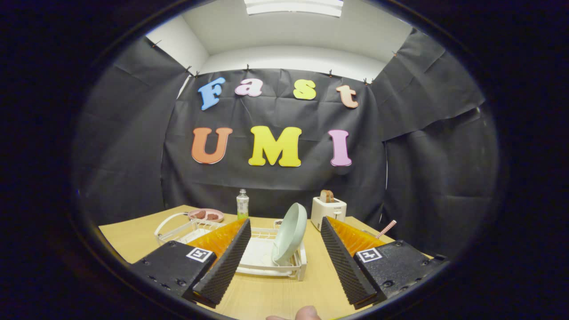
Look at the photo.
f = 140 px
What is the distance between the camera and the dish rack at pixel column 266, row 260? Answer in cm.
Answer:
31.6
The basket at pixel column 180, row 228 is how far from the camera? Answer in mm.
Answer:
312
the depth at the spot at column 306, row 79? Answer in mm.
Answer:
1070
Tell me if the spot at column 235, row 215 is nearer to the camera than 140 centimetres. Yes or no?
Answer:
Yes.
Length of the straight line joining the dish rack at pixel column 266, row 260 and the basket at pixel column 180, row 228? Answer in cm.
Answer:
29.8
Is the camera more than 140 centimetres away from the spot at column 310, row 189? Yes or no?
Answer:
No.
